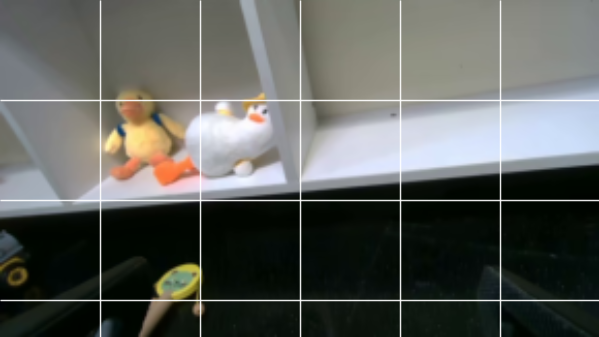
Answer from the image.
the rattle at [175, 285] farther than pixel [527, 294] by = 0.26 metres.
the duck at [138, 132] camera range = 0.42 metres.
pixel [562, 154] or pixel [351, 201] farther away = Pixel [351, 201].
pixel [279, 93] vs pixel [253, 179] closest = Pixel [279, 93].
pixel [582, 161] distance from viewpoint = 0.27 metres.
